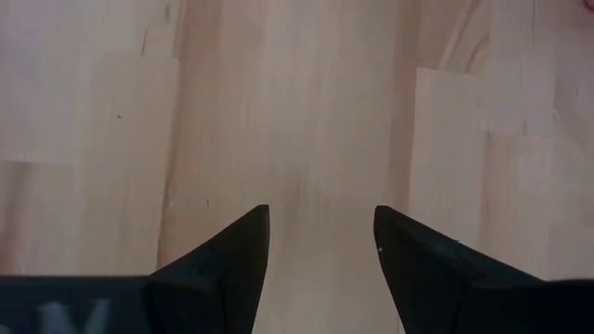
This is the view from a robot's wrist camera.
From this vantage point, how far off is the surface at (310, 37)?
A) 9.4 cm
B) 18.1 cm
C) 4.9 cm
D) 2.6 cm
B
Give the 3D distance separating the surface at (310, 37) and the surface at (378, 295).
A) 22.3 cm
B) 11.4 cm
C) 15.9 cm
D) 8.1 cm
C
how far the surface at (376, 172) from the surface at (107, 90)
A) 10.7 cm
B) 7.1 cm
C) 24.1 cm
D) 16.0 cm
D
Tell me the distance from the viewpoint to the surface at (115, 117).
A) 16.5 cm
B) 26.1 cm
A
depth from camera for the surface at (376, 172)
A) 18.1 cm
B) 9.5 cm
A
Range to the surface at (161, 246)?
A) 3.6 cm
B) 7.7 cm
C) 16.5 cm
C
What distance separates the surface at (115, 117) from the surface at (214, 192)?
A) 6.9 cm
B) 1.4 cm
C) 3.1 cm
A
